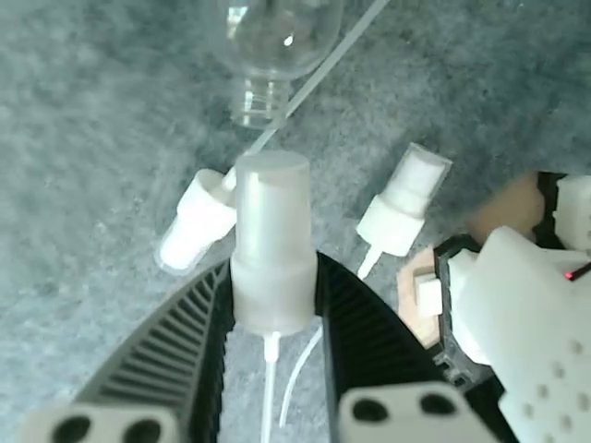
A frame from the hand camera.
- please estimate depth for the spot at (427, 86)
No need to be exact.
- 16cm
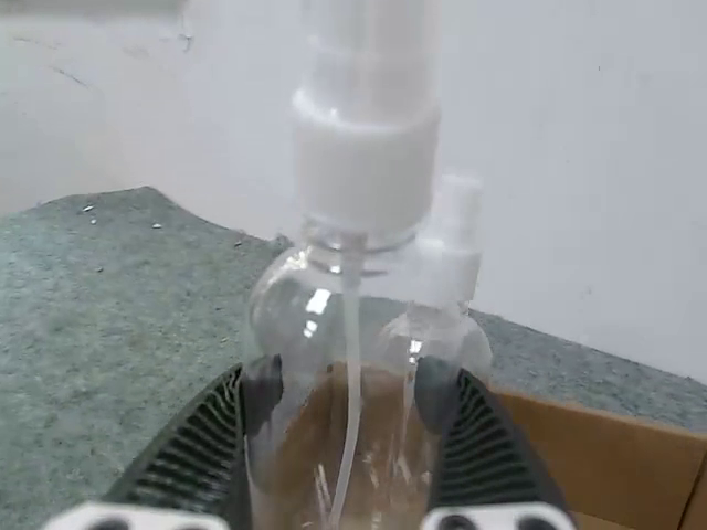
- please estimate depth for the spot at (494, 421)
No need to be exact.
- 10cm
